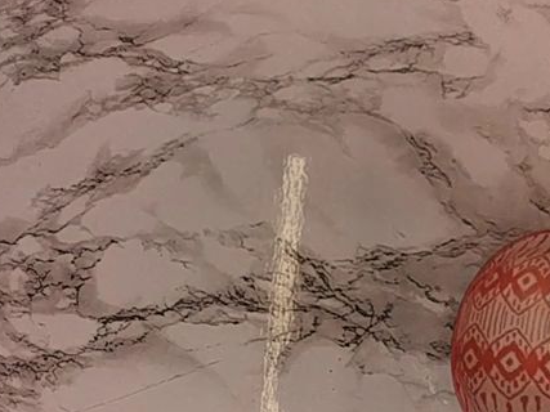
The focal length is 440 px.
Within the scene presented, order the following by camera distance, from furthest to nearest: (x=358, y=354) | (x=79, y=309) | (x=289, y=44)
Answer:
(x=289, y=44) > (x=79, y=309) > (x=358, y=354)

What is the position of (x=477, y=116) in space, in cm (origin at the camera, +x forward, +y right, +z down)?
(26.7, 13.1, -6.0)

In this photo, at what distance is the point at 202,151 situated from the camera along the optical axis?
281mm

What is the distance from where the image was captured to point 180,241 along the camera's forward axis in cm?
26.9

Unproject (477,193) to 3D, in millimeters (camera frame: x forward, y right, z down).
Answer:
(256, 125, -9)

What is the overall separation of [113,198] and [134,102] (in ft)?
0.228

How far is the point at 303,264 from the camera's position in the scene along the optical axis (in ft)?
0.846

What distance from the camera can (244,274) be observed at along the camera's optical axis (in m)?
0.261

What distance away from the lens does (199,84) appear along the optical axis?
293 millimetres

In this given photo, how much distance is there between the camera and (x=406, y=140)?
0.879 feet

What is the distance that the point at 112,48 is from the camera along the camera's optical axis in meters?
0.310

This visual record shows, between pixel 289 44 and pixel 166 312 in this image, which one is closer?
pixel 166 312

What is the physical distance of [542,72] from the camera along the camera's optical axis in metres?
0.269

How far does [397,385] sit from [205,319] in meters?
0.120

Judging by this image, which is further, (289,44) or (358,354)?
(289,44)

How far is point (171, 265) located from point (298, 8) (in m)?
0.198

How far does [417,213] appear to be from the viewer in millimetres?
257

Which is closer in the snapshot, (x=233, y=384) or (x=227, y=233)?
(x=233, y=384)

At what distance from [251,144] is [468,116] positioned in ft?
0.464

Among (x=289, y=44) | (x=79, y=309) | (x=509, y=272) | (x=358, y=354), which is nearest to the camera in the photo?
(x=509, y=272)

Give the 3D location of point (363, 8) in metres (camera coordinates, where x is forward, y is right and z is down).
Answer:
(0.293, 0.062, -0.142)

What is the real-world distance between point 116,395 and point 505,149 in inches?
11.62

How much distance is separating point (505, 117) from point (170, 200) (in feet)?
0.739
